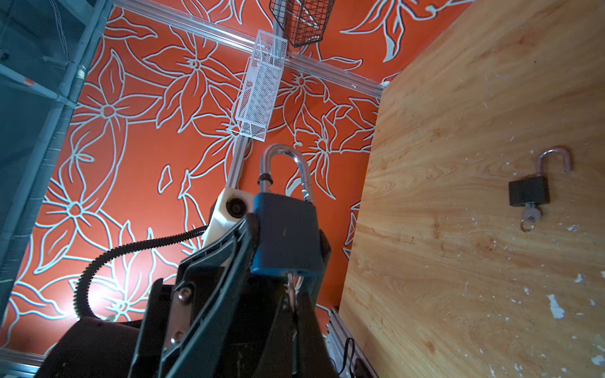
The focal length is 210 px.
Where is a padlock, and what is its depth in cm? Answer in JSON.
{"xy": [288, 251], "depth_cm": 9.5}
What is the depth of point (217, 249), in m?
0.118
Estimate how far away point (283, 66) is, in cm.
69.2
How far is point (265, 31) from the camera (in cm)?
69.1
